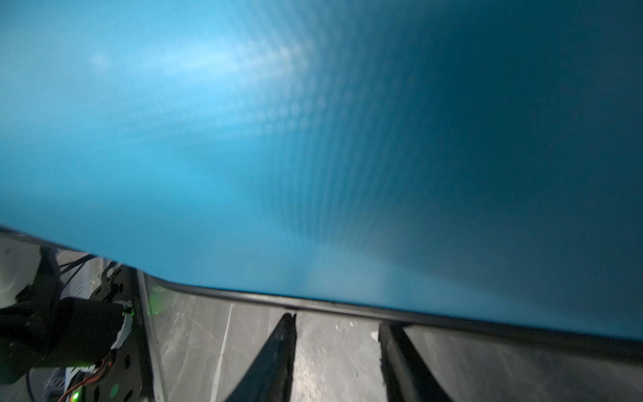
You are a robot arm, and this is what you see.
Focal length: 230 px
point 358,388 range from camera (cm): 17.5
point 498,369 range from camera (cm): 15.2
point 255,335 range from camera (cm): 22.6
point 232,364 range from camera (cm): 22.0
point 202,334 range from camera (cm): 24.9
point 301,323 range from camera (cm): 21.5
